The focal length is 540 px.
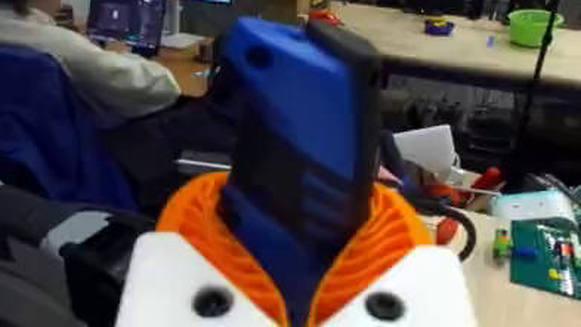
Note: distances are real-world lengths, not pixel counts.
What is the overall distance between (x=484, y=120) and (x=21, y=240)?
8.395 feet

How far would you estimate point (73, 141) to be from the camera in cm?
132.0

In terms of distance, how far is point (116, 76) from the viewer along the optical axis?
133.3cm

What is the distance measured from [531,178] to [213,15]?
157.2cm

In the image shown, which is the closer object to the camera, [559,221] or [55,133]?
[559,221]

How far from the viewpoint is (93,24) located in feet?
6.161

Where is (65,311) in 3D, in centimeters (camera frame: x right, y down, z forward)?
(-16.9, 11.1, 40.4)

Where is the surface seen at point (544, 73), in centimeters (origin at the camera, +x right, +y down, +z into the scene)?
(94.1, -33.5, 201.9)

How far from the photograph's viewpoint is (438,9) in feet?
9.189

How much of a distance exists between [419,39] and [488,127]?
0.635 m

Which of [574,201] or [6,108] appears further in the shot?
[6,108]

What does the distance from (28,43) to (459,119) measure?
2.126 m

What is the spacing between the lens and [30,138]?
1.303 m

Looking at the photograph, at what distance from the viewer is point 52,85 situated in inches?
49.65

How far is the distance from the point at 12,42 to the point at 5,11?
0.146 metres

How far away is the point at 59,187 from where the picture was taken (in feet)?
4.407

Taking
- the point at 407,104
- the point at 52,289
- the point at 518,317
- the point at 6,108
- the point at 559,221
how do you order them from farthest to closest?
1. the point at 407,104
2. the point at 6,108
3. the point at 559,221
4. the point at 518,317
5. the point at 52,289

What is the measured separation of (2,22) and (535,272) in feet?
4.319

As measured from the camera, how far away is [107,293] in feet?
1.193

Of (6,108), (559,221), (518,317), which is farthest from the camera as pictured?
(6,108)

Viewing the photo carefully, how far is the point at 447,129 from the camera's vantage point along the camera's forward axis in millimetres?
1117

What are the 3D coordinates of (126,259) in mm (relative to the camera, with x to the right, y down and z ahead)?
(-114, 67, 373)

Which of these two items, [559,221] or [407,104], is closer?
[559,221]
